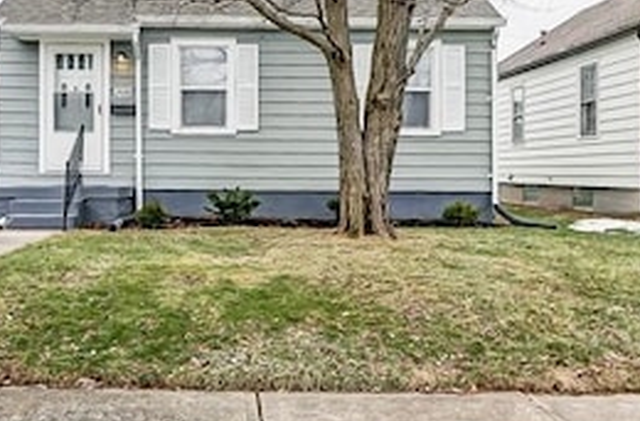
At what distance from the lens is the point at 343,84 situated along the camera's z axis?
9.39 meters

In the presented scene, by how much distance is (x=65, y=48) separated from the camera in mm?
12801

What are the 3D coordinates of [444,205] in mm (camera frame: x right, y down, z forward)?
(1946, -113, 13568)

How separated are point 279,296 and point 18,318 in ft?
6.35

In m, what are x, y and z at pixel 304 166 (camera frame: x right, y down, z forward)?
(-0.28, -0.73, 13.38)

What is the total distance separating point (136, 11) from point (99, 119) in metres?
1.81

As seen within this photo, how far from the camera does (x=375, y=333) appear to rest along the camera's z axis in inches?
234

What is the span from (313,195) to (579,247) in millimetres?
4864

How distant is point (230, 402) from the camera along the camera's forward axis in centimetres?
496

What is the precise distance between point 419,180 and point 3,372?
9.14 meters

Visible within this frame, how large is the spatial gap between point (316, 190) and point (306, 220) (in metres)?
0.50

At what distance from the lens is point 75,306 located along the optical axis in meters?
6.22

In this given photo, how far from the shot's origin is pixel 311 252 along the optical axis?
8.46 metres

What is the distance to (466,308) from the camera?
6.40 meters

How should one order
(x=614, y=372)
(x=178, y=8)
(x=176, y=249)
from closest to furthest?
(x=614, y=372), (x=176, y=249), (x=178, y=8)

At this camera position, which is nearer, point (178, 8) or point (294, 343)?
point (294, 343)

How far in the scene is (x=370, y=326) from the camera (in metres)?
6.06

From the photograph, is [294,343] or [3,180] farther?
[3,180]

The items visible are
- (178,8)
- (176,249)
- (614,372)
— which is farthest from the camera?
(178,8)

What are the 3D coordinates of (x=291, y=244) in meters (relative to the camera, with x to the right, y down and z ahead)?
(-0.32, 0.35, 9.12)

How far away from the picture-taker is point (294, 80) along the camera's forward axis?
43.2 feet

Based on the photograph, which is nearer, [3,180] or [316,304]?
[316,304]

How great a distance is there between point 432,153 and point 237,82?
3.30 metres
